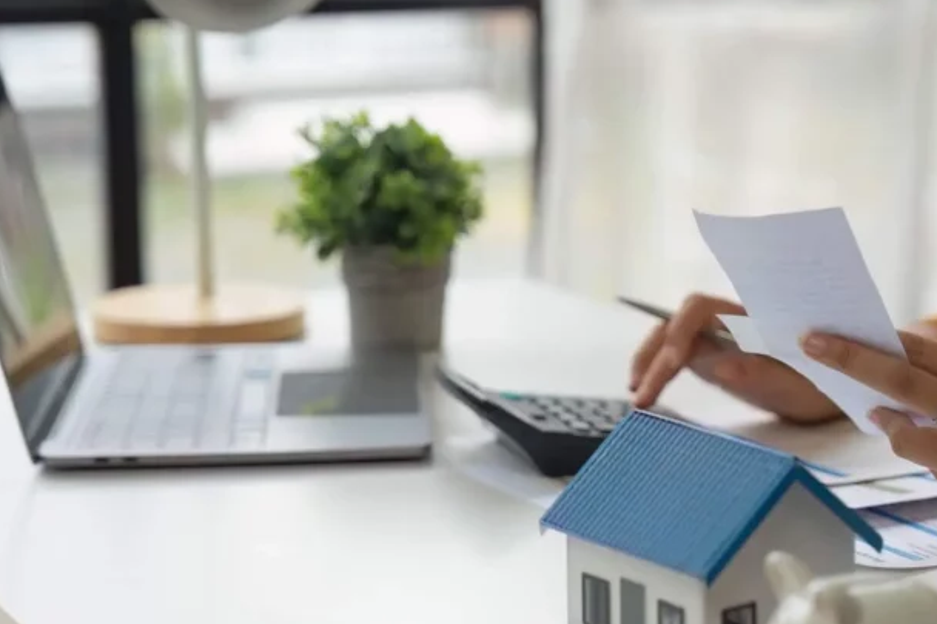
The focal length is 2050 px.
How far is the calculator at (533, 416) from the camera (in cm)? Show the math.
Edges: (436, 371), (631, 409)
Actual span: about 14.3 cm
Span in the image = sqrt((631 - 436)^2 + (409 - 371)^2) = 199 px
Distance from the camera = focal length * actual span / span in the image = 2050 * 14.3 / 199 = 147.3 cm
